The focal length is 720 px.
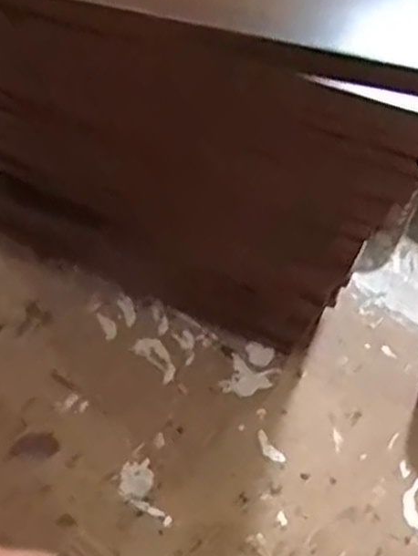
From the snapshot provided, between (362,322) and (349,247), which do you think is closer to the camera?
(349,247)

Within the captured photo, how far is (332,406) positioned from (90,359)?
20.0 cm

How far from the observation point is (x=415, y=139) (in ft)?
1.43

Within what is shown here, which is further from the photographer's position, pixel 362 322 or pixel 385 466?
pixel 362 322

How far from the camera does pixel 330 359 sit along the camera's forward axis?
610 millimetres

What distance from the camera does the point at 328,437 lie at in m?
0.57

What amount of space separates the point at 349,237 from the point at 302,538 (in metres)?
0.22

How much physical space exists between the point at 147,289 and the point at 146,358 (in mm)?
66

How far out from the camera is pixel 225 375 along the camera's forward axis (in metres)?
0.59

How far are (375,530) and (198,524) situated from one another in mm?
132

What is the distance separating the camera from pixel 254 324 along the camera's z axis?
1.997 ft

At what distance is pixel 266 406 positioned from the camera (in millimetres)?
580

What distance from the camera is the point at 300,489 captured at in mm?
547

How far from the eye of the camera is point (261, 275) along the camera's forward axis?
58.0 cm

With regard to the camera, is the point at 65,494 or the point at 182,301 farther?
the point at 182,301

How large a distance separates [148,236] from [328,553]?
0.28m

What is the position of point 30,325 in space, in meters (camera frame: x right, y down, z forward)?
(-0.149, 0.040, 0.602)

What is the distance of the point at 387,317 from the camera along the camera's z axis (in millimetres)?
642

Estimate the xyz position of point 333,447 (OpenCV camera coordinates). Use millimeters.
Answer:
(98, 133, 568)

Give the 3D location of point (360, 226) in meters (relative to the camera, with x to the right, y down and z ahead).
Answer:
(0.103, -0.035, 0.499)

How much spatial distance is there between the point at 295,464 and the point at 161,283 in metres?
0.19
